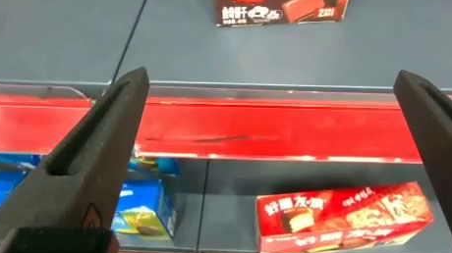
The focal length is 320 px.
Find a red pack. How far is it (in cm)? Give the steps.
Location: (346, 222)
Opposite edges: (258, 228), (431, 211)
Size in the image = sqrt((431 - 258)**2 + (228 - 211)**2) = 174 px
Actual size ~ 25.0 cm
Depth = focal length * actual size / size in the image = 320 * 25.0 / 174 = 46.0 cm
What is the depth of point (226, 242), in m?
0.509
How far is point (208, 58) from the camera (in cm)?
21.9
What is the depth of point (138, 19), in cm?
24.3
